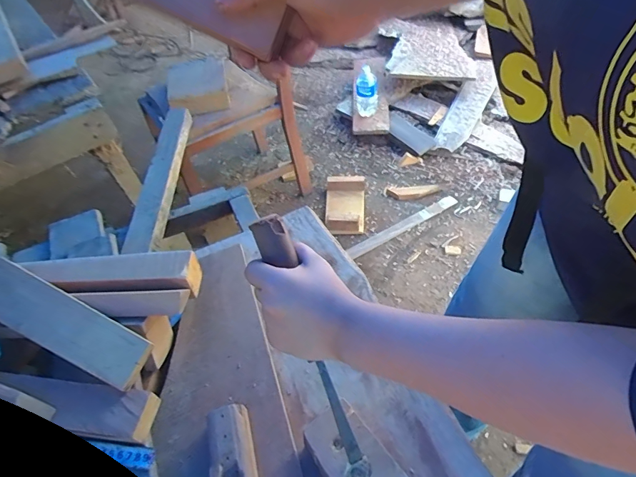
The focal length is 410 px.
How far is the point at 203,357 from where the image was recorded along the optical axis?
53.1cm

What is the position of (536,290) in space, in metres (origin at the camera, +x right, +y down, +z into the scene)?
(0.263, 0.063, 0.488)

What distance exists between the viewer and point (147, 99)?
1.511 metres

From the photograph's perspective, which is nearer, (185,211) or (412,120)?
(185,211)

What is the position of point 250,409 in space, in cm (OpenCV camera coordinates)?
(-7.9, 20.1, 47.8)

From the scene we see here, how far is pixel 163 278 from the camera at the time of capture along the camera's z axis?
515mm

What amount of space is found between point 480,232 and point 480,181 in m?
0.291

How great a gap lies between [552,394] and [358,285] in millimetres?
367

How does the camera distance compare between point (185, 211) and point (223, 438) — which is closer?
point (223, 438)

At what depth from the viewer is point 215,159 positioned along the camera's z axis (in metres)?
1.903

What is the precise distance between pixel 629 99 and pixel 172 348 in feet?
1.811

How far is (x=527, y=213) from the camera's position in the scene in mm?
410

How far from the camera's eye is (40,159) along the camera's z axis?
3.037 feet

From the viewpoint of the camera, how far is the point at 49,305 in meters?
0.485

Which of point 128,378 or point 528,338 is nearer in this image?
point 528,338

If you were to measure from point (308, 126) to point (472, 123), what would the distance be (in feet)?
2.578

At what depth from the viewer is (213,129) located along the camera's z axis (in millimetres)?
1289

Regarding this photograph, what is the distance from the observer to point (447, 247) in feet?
4.771

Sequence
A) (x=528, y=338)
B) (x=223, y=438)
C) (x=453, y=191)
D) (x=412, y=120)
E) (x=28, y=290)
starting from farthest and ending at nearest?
(x=412, y=120) → (x=453, y=191) → (x=28, y=290) → (x=223, y=438) → (x=528, y=338)

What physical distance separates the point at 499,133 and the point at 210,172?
4.331 feet

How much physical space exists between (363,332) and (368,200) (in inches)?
53.93

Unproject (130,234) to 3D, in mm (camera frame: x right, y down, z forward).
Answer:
(-321, -7, 699)

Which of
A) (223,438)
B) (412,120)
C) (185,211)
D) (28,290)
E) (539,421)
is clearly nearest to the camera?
(539,421)
